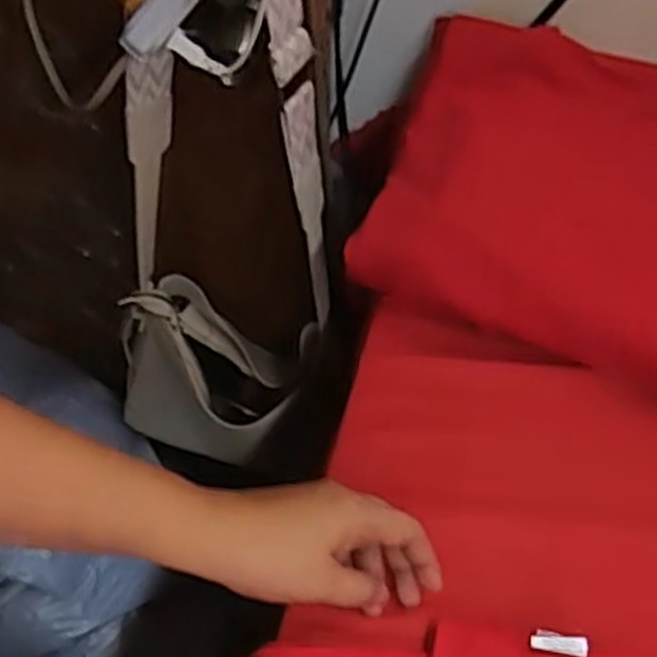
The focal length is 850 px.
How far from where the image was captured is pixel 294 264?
92.8 centimetres

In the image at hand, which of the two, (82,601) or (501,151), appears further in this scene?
(82,601)

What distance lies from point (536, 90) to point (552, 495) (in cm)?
33.2

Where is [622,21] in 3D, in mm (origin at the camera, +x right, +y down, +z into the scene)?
(241, -247, 726)

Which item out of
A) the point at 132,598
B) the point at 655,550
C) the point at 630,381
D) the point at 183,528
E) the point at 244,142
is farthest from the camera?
the point at 132,598

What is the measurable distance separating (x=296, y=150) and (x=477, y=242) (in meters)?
0.160

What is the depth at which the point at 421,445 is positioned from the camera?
0.610 metres

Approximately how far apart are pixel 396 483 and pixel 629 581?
17.2cm

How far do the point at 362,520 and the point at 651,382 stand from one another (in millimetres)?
263

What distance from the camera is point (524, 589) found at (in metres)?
0.534

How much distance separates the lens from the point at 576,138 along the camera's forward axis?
27.09 inches

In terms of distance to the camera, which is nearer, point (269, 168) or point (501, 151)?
point (501, 151)

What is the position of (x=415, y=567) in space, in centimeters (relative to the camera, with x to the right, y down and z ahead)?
(5.4, 15.0, 51.4)

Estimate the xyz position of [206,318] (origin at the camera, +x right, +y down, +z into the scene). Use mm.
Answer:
(-126, -7, 902)

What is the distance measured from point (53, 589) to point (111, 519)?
0.526 metres

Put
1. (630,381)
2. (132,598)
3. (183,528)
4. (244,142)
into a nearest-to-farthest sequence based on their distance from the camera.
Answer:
(183,528) → (630,381) → (244,142) → (132,598)

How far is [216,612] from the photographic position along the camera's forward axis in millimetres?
978

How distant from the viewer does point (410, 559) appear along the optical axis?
51.2 cm

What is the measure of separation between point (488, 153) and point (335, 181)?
0.734ft

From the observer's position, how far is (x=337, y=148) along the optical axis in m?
0.860

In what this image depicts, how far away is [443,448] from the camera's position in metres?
0.606

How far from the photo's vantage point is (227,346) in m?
0.892

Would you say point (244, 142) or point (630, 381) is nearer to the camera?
point (630, 381)
